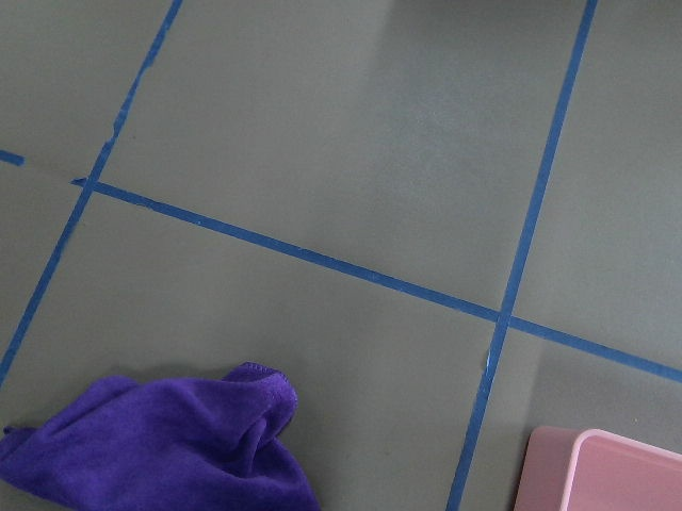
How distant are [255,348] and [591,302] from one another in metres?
0.30

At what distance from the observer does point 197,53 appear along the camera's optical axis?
1.609 feet

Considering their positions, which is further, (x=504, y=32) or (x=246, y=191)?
(x=504, y=32)

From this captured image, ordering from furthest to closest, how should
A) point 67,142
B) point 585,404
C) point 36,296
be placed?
1. point 67,142
2. point 36,296
3. point 585,404

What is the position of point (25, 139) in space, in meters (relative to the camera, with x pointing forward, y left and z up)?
(0.473, 0.306, 0.110)

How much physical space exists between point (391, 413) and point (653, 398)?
0.22 m

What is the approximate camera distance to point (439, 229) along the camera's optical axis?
0.45m

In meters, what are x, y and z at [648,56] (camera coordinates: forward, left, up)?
(0.482, -0.301, 0.194)

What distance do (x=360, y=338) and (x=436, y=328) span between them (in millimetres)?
66

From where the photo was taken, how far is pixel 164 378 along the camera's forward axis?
1.403 feet

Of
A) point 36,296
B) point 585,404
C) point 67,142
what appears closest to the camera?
point 585,404

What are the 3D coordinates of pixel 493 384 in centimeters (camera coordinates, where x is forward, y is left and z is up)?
(41.9, -12.9, -11.1)

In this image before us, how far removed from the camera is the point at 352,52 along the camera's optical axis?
19.20 inches

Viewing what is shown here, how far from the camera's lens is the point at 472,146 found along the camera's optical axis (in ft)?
1.52

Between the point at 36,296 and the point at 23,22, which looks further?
the point at 23,22

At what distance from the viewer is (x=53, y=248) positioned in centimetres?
45.0

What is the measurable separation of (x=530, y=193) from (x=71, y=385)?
0.44m

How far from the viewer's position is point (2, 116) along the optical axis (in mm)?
479

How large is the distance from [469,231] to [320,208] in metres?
0.14

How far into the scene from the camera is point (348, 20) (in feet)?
1.63

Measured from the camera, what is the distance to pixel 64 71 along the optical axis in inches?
19.24

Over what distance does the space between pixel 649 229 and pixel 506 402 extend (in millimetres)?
205
